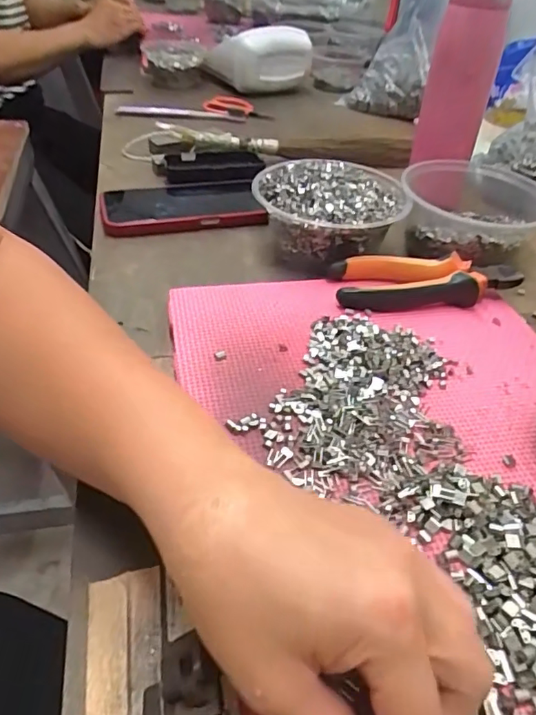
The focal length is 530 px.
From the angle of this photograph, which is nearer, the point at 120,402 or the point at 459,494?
the point at 120,402

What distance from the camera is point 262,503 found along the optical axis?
0.608 ft

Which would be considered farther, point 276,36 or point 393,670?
point 276,36

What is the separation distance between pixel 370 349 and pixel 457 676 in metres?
0.212

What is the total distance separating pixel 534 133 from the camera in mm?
549

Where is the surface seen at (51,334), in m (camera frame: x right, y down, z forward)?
(-0.101, -0.011, 0.245)

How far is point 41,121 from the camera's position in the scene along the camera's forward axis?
1.030 m

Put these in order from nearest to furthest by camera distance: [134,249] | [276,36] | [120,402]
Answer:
[120,402] < [134,249] < [276,36]

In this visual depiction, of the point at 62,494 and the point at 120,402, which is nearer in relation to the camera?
the point at 120,402

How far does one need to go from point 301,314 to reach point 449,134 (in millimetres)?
275

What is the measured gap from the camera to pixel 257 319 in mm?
386

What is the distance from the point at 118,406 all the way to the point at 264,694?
117 mm

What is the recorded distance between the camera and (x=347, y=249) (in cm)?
44.6

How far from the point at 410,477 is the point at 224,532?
14.8cm

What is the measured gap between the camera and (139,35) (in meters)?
0.990

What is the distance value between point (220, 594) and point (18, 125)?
827mm

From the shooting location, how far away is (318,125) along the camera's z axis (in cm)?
85.5

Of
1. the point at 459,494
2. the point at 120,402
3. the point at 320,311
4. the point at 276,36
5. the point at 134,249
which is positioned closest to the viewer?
the point at 120,402

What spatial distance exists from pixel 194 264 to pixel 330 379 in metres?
0.192

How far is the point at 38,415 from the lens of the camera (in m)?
0.245

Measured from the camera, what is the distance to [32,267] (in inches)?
11.28

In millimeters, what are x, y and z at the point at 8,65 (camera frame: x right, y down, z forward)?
(-434, -489, 883)

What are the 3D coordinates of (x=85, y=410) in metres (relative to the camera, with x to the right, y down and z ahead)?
(-0.078, 0.023, 0.226)
